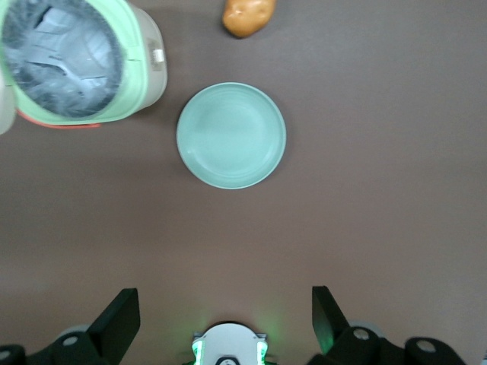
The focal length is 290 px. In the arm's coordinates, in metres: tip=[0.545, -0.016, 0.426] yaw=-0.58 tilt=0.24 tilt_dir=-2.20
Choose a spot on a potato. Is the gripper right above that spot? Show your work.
Potato: at (246, 17)
Going straight down, the gripper lands at: (244, 129)
Offset right in the image: about 0.008 m
Offset up in the image: about 0.181 m
Image right, in the arm's axes = (cos(yaw), sin(yaw)) = (cos(-0.58), sin(-0.58)) = (0.836, -0.548)
Image up, in the arm's axes = (-sin(yaw), cos(yaw)) = (0.548, 0.836)
Move = offset right * image right + offset up * image up = 0.008 * (0.836, -0.548) + 0.181 * (0.548, 0.836) = (0.106, 0.147) m
Target = tip + move = (0.545, -0.016) + (0.106, 0.147) = (0.651, 0.131) m
Distance to move = sqrt(0.106^2 + 0.147^2) = 0.181 m
Lined up (within 0.02 m)? 0.181 >= 0.02, so no
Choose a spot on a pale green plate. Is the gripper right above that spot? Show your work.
Pale green plate: at (230, 137)
Going straight down, the gripper lands at: (244, 129)
Offset right in the image: about -0.026 m
Offset up in the image: about -0.013 m
Image right, in the arm's axes = (cos(yaw), sin(yaw)) = (cos(-0.58), sin(-0.58)) = (0.836, -0.548)
Image up, in the arm's axes = (-sin(yaw), cos(yaw)) = (0.548, 0.836)
Move = offset right * image right + offset up * image up = -0.026 * (0.836, -0.548) + (-0.013) * (0.548, 0.836) = (-0.029, 0.003) m
Target = tip + move = (0.545, -0.016) + (-0.029, 0.003) = (0.516, -0.013) m
Distance to move = sqrt((-0.029)^2 + 0.003^2) = 0.029 m
Lined up (within 0.02 m)? 0.029 >= 0.02, so no
